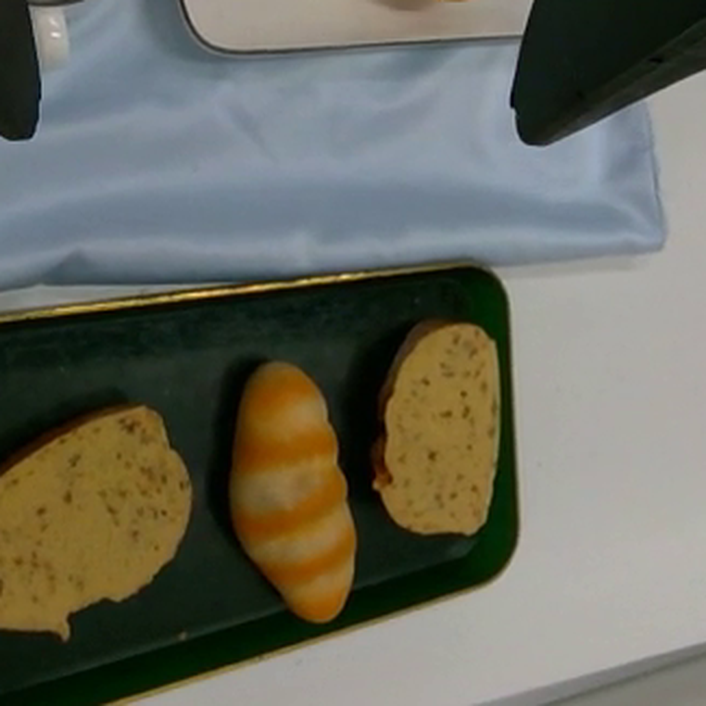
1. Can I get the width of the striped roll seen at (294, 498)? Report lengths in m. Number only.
0.058
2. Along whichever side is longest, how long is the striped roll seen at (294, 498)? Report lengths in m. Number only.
0.127
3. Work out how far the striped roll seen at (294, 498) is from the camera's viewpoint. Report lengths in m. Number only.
0.397
